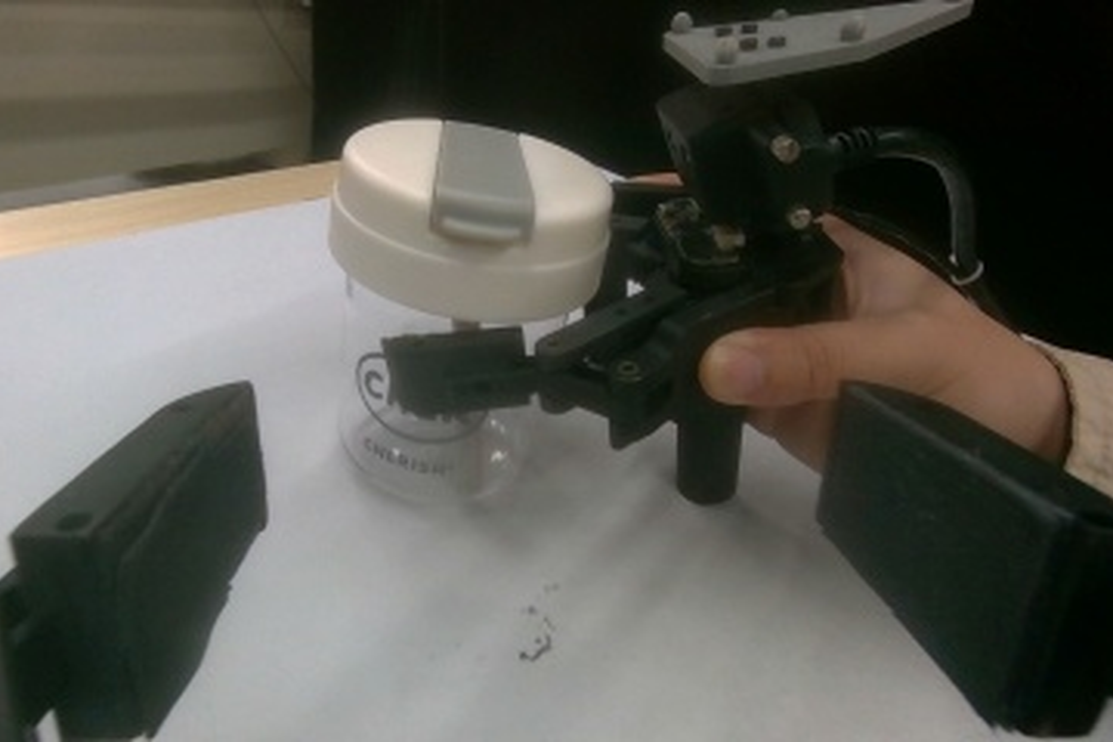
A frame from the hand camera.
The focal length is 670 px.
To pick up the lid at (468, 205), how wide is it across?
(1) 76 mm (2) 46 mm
(1)
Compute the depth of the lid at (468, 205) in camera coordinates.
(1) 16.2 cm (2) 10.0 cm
(1)
